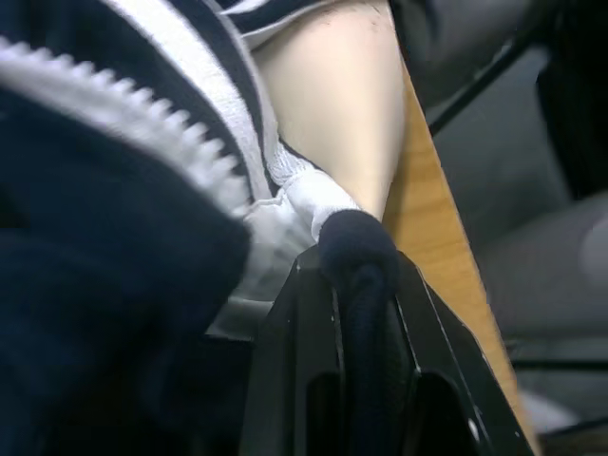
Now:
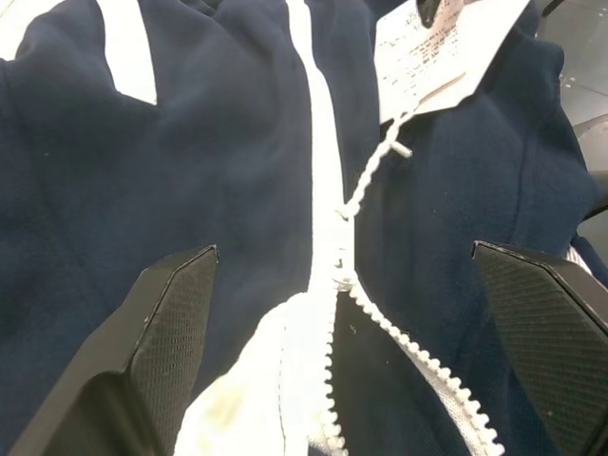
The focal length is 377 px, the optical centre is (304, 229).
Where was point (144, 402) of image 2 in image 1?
on the gripper
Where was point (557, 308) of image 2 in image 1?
on the gripper
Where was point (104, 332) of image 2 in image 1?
on the gripper
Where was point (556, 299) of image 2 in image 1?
on the gripper
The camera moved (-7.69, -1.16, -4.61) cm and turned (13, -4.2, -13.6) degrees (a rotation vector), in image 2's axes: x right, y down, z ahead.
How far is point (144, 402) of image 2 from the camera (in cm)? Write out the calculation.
Match in image 1: it moves with the camera, so can't triangulate
Estimated depth ≈ 6.0 cm
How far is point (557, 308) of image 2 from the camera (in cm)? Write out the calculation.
Match in image 1: it moves with the camera, so can't triangulate
Estimated depth ≈ 7.1 cm
